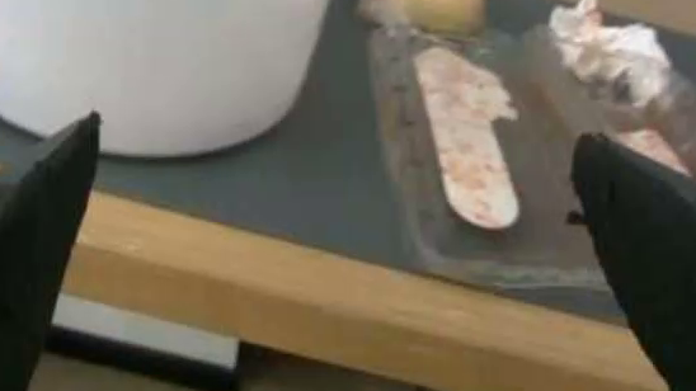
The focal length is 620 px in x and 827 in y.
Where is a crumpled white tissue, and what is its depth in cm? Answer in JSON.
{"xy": [617, 50], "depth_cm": 44.6}
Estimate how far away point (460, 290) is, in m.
0.261
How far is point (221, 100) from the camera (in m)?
0.271
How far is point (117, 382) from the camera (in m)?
1.165
